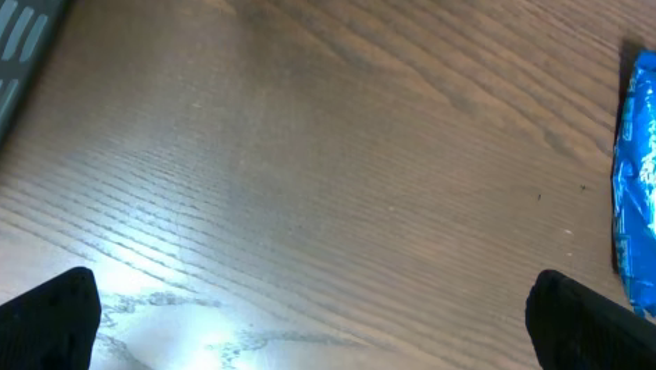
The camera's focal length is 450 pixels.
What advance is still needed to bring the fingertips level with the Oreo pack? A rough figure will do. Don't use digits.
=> nine inches
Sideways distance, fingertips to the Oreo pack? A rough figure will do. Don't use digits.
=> right by ten inches
